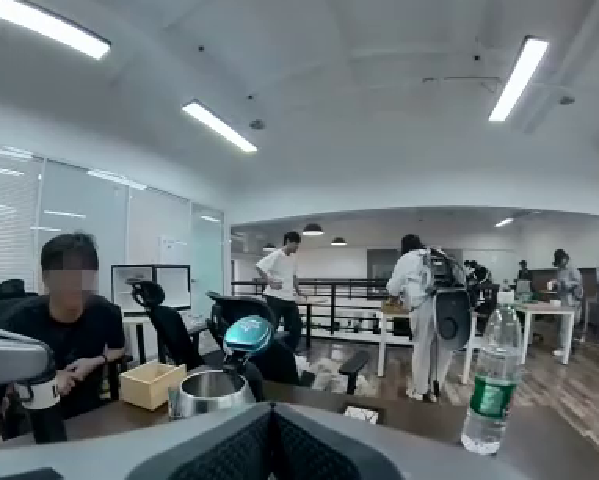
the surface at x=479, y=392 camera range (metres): 0.335
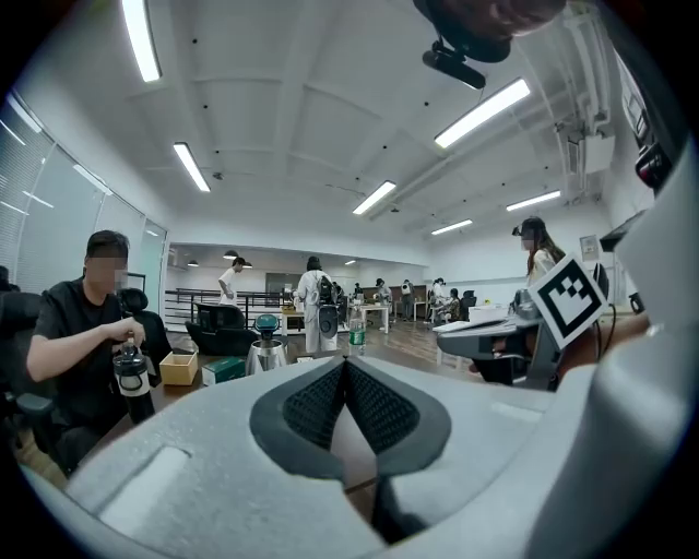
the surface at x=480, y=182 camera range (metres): 2.815
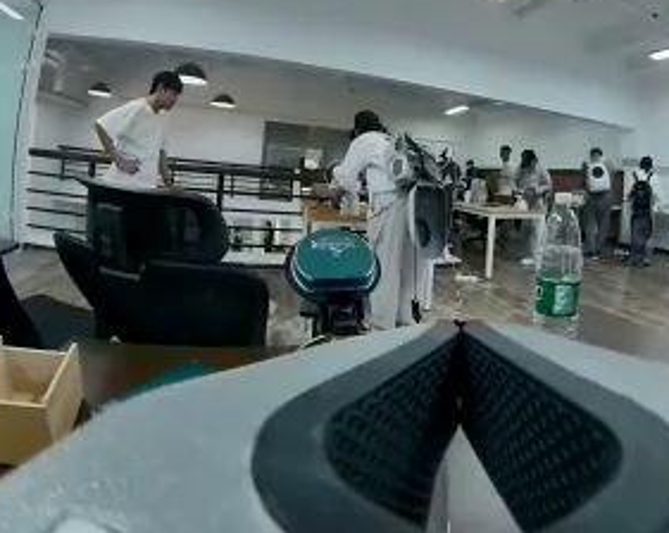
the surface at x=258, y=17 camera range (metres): 3.210
